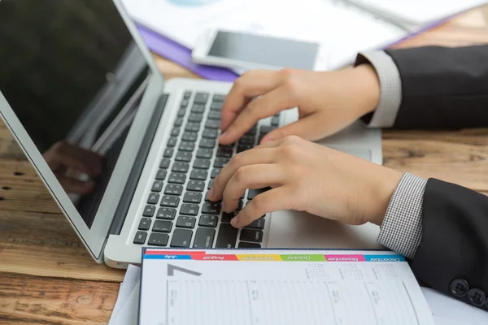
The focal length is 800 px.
Compute the depth of the laptop keyboard in camera coordinates. Report lengths in feet.
=> 4.4 ft, roughly.
Compute the depth of the spot at pixel (x=250, y=50) in camera coordinates. Report lengths in feet.
=> 5.2 ft, roughly.
Compute the depth of the spot at pixel (x=196, y=69) in camera coordinates. Report lengths in feet.
=> 5.2 ft, roughly.
Compute the depth of the spot at pixel (x=167, y=101) in camera coordinates. Report lengths in feet.
=> 4.9 ft, roughly.
